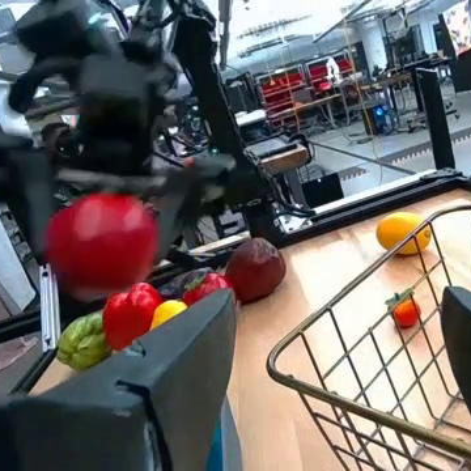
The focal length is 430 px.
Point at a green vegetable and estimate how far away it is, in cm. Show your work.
Position in the image: (83, 344)
Endpoints: (58, 349), (103, 337)
Span in the image = √((103 - 58)² + (349 - 337)²) = 47 px
Real span ≈ 5.5 cm
Distance = focal length · real span / span in the image = 430 · 5.5 / 47 = 50.3 cm
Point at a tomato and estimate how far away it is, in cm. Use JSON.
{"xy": [130, 308], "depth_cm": 51.8}
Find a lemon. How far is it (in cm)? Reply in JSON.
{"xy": [399, 223], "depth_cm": 57.5}
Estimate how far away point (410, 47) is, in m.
4.612
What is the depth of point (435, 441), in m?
0.145
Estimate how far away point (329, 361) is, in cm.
40.7
